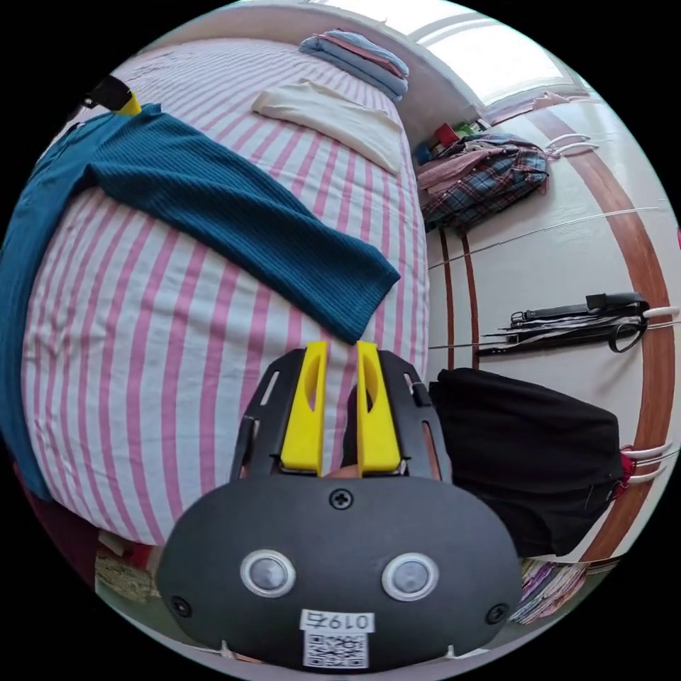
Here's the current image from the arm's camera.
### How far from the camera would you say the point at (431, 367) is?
About 90.2cm.

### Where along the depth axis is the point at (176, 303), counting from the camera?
That's 12.6cm.

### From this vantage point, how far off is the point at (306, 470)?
That's 5.8cm.

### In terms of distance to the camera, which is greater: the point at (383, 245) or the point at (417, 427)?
That would be the point at (383, 245).

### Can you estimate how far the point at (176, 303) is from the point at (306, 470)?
approx 16.0cm

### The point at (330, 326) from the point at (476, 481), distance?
Looks like 70.0cm.

